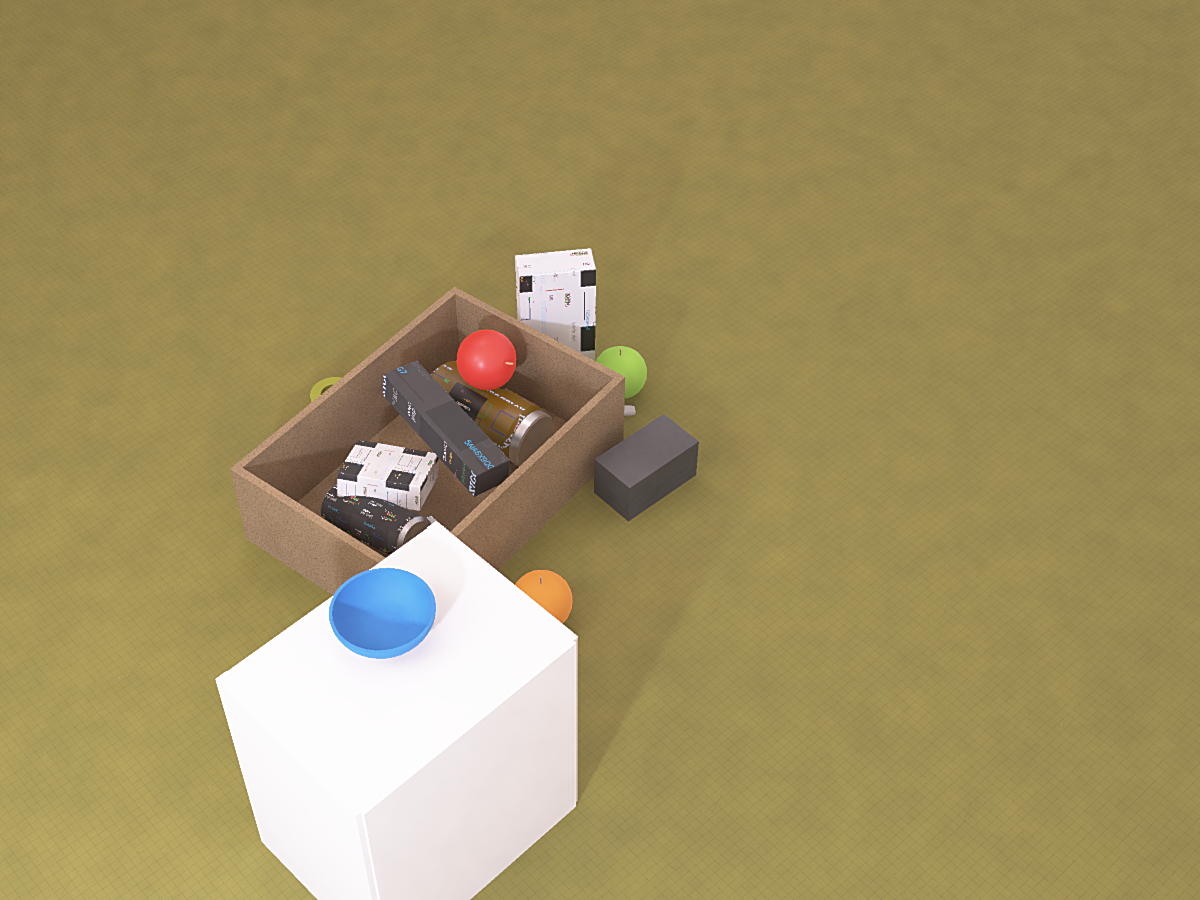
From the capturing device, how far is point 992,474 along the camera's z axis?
1.939 metres

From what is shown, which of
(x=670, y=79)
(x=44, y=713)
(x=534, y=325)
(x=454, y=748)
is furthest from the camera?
(x=670, y=79)

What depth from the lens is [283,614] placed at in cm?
178.5

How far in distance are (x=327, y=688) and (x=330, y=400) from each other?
541 mm

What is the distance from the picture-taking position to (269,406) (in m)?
2.004

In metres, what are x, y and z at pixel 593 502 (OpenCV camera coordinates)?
(-0.008, 0.062, 1.902)

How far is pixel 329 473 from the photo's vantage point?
1.922m

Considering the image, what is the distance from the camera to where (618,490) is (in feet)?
6.110

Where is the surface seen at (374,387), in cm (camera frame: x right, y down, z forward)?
(-26.8, -7.4, 191.7)

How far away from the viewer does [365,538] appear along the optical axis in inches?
69.71

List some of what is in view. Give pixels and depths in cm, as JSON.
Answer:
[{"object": "box", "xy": [446, 428], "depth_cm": 180.7}, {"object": "can", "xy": [372, 520], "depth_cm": 175.9}]

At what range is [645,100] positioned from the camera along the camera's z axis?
245.5 cm

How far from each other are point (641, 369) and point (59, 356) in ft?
2.447

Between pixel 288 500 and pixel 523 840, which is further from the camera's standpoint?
pixel 288 500

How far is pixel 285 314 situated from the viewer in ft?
6.952

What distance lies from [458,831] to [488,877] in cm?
12.8

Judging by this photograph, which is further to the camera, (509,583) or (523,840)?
(523,840)

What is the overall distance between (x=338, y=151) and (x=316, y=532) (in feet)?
2.701
